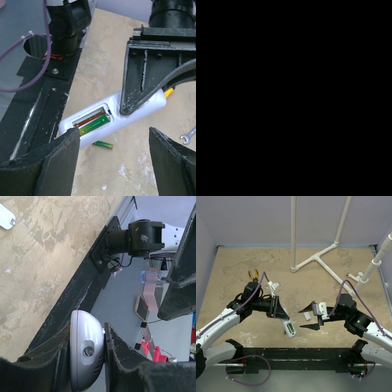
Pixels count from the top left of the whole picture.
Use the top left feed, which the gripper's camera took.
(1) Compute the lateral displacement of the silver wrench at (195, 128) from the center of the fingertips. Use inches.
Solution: 8.0 inches right.
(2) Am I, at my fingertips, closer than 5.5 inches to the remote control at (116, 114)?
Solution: Yes.
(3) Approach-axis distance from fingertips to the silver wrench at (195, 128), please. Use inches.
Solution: 6.8 inches.
